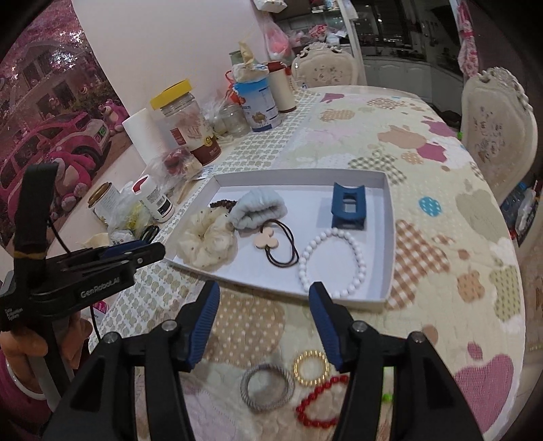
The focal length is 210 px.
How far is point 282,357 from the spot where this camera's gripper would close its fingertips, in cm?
11.9

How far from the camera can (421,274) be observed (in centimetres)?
19.1

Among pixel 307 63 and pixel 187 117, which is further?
pixel 307 63

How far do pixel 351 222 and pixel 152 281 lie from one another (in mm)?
338

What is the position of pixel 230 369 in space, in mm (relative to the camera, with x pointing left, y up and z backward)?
(36, -158, -198)

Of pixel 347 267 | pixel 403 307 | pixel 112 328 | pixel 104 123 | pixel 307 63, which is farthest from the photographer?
pixel 307 63

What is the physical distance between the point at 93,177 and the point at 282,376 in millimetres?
574

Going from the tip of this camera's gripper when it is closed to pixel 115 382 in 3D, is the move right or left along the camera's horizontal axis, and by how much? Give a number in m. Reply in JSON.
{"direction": "left", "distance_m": 0.050}

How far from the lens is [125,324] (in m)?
0.283

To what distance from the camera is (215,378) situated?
0.642 feet

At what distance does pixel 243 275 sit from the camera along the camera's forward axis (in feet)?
0.905

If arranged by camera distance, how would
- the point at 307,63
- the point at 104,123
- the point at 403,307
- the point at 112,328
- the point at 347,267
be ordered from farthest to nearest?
the point at 307,63 > the point at 104,123 > the point at 112,328 > the point at 347,267 > the point at 403,307

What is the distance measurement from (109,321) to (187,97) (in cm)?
56.4

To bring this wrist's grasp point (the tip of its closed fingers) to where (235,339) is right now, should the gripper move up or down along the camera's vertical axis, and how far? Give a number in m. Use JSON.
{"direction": "down", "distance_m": 0.091}

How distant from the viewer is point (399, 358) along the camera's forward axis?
5.7 cm

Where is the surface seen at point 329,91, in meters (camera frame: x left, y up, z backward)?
(-0.294, 0.618, -0.722)

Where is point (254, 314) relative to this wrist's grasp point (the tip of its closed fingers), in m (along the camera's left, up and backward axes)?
(0.011, -0.063, -0.108)

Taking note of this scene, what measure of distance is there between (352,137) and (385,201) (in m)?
0.230

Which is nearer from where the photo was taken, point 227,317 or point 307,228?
point 227,317

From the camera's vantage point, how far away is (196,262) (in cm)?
28.7

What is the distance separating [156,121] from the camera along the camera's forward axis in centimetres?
47.1

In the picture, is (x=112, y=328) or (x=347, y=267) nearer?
(x=347, y=267)

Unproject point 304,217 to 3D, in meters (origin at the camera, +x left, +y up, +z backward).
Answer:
(-0.063, 0.022, -0.306)

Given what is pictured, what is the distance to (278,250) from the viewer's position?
0.930ft

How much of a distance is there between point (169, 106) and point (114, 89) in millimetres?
199

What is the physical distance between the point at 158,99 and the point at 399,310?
0.625m

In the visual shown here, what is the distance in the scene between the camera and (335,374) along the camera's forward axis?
0.163 metres
